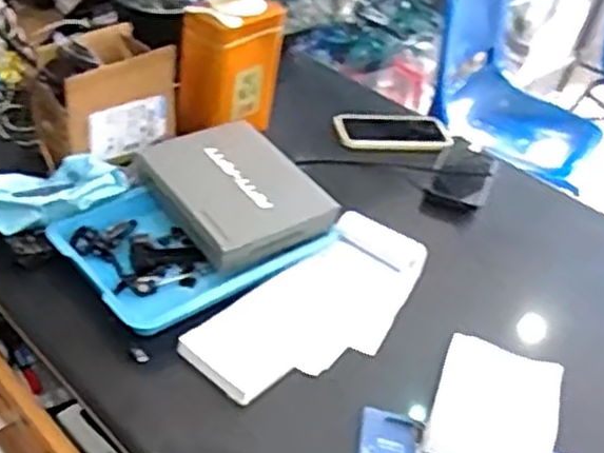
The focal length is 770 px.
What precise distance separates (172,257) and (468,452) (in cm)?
41.5

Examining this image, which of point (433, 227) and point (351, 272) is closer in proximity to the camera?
point (351, 272)

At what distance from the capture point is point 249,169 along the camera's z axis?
1037 mm

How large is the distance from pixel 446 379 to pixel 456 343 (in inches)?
3.00

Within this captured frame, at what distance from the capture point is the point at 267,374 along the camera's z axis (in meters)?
0.86

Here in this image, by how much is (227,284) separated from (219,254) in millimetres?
41

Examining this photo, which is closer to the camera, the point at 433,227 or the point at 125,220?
the point at 125,220

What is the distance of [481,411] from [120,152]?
0.60m

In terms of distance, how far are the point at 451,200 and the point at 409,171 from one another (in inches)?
3.16

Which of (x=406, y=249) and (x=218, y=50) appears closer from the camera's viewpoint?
(x=406, y=249)

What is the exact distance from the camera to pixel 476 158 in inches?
49.16

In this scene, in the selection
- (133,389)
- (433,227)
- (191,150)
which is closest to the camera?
(133,389)

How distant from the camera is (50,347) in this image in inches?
35.38

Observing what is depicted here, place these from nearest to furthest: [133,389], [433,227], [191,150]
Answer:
[133,389] < [191,150] < [433,227]

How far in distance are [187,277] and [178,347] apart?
121mm

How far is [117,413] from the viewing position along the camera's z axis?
2.736ft

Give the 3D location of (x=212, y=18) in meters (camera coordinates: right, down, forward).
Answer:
(-0.133, -0.303, 1.135)

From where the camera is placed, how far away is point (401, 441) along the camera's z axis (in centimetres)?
81.9

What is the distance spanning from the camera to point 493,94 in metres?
2.55

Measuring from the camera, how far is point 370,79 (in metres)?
2.90

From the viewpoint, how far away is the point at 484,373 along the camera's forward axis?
881 millimetres

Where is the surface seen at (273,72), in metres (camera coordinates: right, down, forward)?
(-0.048, -0.241, 1.233)

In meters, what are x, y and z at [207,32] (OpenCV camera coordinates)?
(-0.140, -0.284, 1.135)
